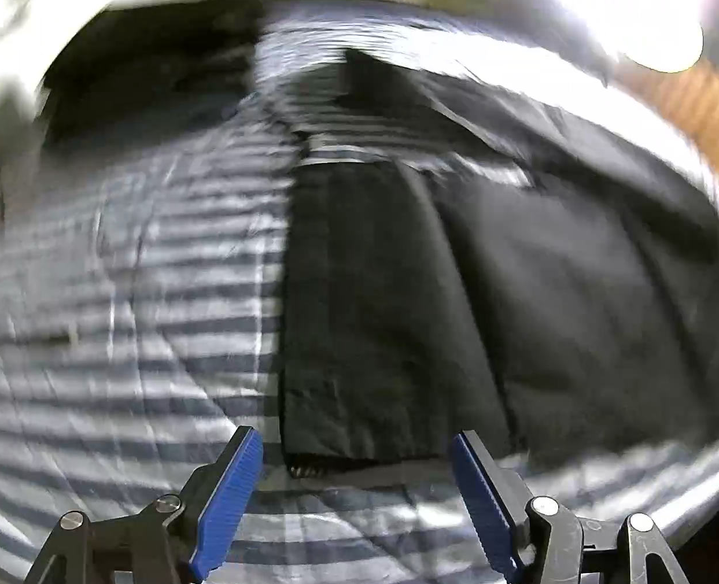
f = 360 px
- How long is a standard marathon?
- A standard marathon is about 42.2 kilometers long.
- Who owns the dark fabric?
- I can't tell from the photo who owns the dark fabric.
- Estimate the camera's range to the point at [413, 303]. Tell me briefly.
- It's 18.6 centimeters away.
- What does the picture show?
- A gripper with two blue-padded fingers is over a striped cloth surface with dark fabric lying on it.
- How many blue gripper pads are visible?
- Two blue gripper pads are visible.
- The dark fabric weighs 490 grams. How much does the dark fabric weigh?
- The dark fabric weighs 490 grams.
